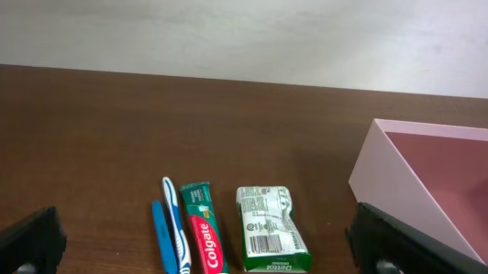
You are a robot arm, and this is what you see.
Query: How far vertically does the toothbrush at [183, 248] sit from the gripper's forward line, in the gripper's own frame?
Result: Down 150 mm.
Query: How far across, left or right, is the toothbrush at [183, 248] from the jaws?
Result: Left 23 mm.
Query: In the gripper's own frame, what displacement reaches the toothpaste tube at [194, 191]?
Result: Left 16 mm, down 147 mm, forward 186 mm.
